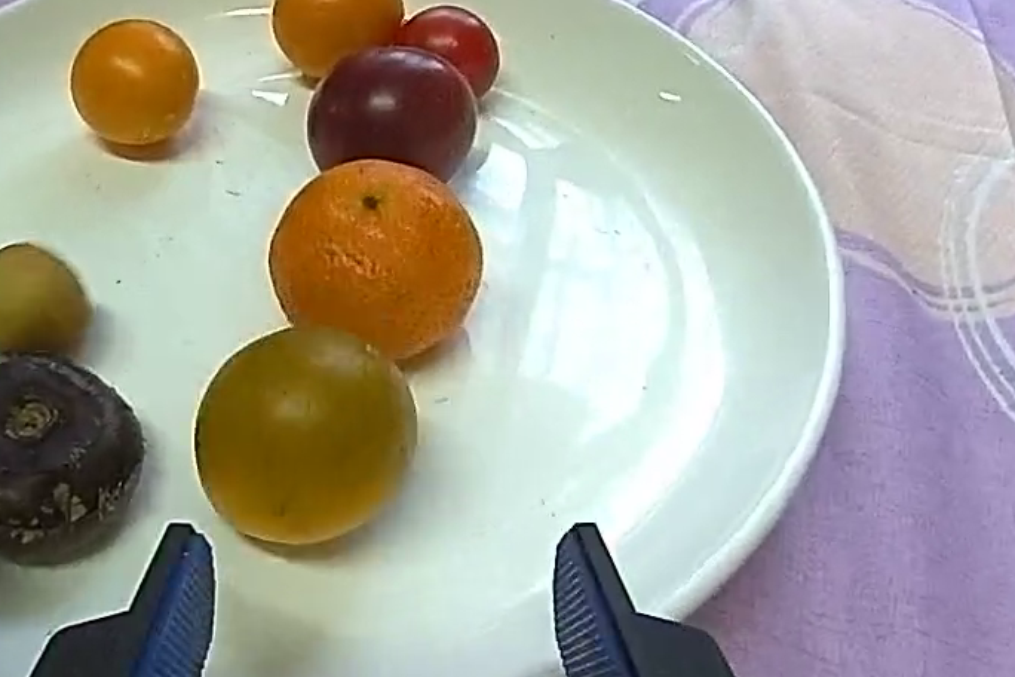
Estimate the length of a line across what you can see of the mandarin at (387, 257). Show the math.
Physical size: about 4.3 cm
Endpoints: (281, 219), (476, 290)
Size in the image = sqrt((476 - 281)^2 + (290 - 219)^2) = 208 px
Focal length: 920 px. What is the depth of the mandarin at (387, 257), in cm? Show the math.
Distance = focal length * physical size / size in the image = 920 * 4.3 / 208 = 19.0 cm
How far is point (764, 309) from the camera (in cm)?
19.1
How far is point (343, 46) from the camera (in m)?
0.256
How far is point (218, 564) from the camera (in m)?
0.168
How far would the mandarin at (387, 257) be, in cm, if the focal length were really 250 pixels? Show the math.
Distance = focal length * physical size / size in the image = 250 * 4.3 / 208 = 5.2 cm
